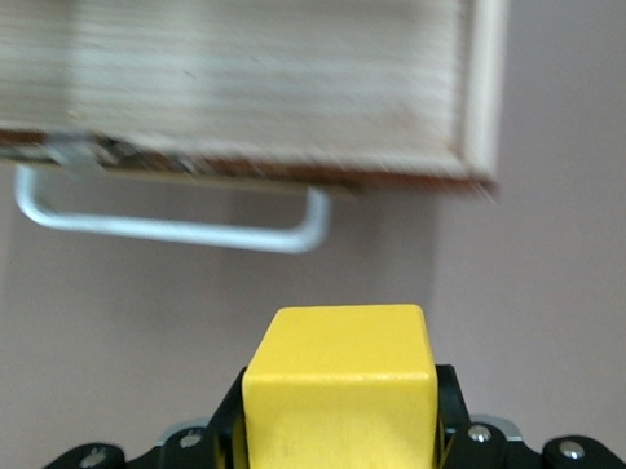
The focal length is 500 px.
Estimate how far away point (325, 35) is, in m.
0.291
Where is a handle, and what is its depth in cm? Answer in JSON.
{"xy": [302, 238], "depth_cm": 39.7}
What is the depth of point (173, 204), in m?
0.407
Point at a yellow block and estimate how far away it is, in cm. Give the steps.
Location: (339, 383)
Edge pixels: (245, 410), (436, 410)
Span in pixels = 436 − 245 = 191 px
Actual span ≈ 4.8 cm
Depth = focal length × actual span ÷ span in pixels = 500 × 4.8 ÷ 191 = 12.6 cm
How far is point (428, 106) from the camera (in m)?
0.286
